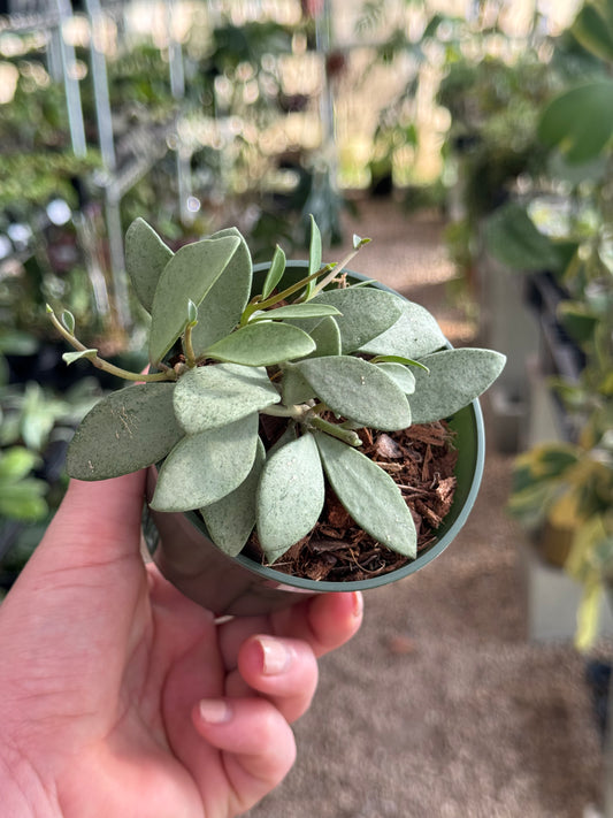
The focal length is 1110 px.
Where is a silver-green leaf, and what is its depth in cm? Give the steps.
Pixel: (185, 287)
Opposite edges: (150, 359), (217, 238)
Size in the image = √((217 − 150)² + (359 − 238)²) = 138 px
Physical size ≈ 3.6 cm
Distance = focal length × physical size ÷ size in the image = 1110 × 3.6 ÷ 138 = 29.0 cm
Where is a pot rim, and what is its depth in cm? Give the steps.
Pixel: (405, 568)
Opposite edges: (318, 591), (451, 345)
Size in the image = √((451 − 318)² + (591 − 345)²) = 280 px
Physical size ≈ 8.1 cm
Distance = focal length × physical size ÷ size in the image = 1110 × 8.1 ÷ 280 = 32.1 cm
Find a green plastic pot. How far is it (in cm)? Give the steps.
Pixel: (268, 582)
Opposite edges: (168, 579), (482, 451)
Size in the image = √((482 − 168)² + (579 − 451)²) = 339 px
Physical size ≈ 10.8 cm
Distance = focal length × physical size ÷ size in the image = 1110 × 10.8 ÷ 339 = 35.4 cm
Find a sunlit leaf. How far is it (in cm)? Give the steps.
Pixel: (289, 496)
Opposite edges: (271, 562), (306, 434)
Size in the image = √((306 − 271)² + (562 − 434)²) = 133 px
Physical size ≈ 3.5 cm
Distance = focal length × physical size ÷ size in the image = 1110 × 3.5 ÷ 133 = 29.2 cm
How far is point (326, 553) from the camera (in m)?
0.328
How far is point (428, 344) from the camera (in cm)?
32.5
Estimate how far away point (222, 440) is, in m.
0.295
